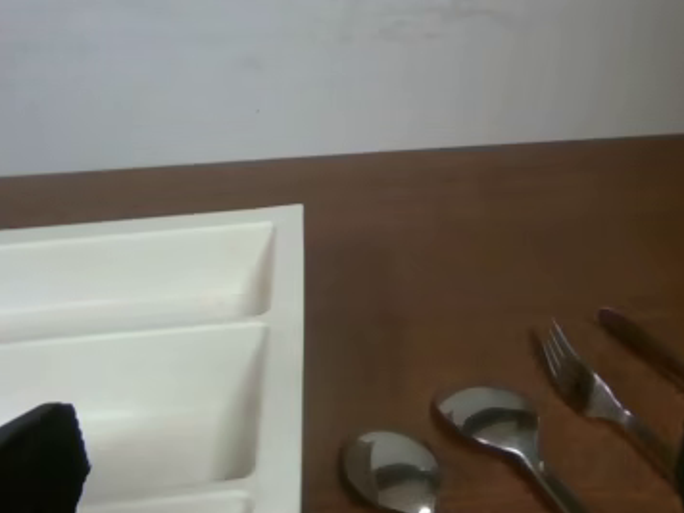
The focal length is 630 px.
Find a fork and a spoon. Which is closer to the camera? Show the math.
Fork: at (585, 392), depth: about 32.7 cm
Spoon: at (389, 465), depth: about 29.4 cm
Compare the depths: 29.4 < 32.7
Closer: spoon
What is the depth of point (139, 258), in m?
0.41
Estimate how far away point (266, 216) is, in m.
0.42
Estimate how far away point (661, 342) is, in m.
0.36
